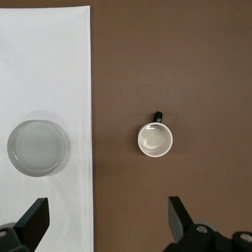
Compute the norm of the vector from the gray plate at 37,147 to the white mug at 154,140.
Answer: 37.6 centimetres.
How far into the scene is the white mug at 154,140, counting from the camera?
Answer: 63.9 centimetres.
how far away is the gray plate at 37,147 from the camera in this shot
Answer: 64.4 centimetres.
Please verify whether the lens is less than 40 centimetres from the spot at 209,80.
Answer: No.
